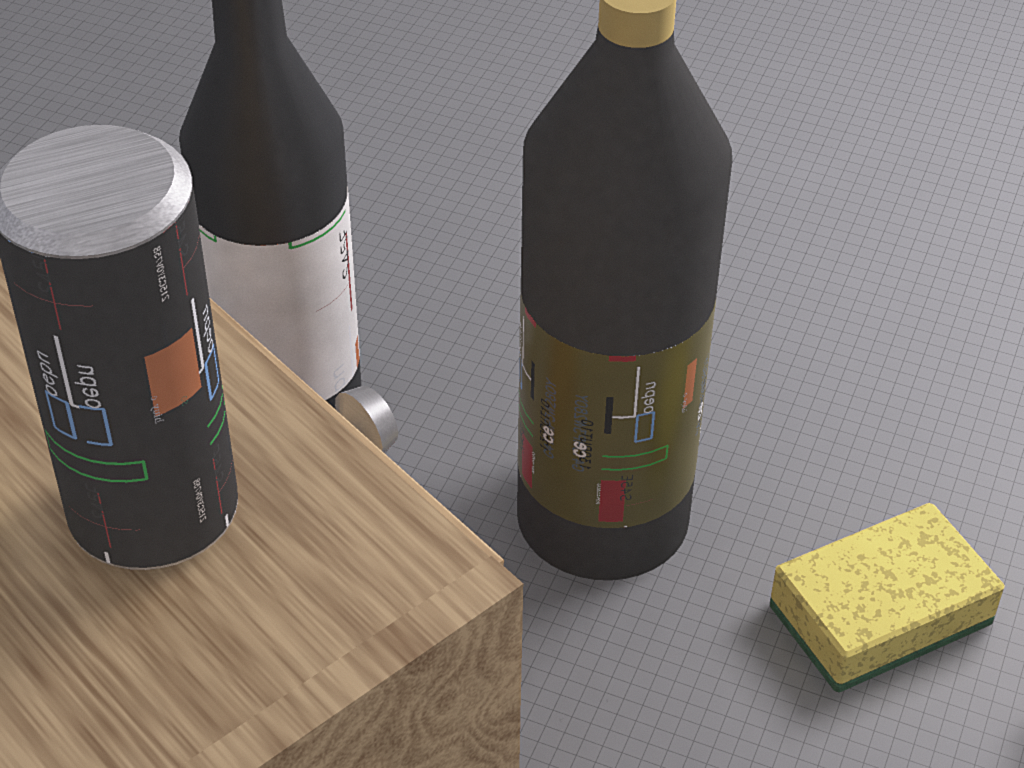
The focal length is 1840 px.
Measured from the camera, the bottle at (617, 299) sits behind the can at (120, 341) by 28.4 centimeters.
From the look of it, the sponge at (884, 596) is 86.2 centimeters from the camera.
For the point at (598, 106) versus the point at (600, 461), the deeper object is the point at (600, 461).
From where the picture was taken, the point at (331, 274) is about 88.4 centimeters away.
Taking depth into account, the sponge at (884, 596) and the point at (606, 337) are 19.4 centimeters apart.
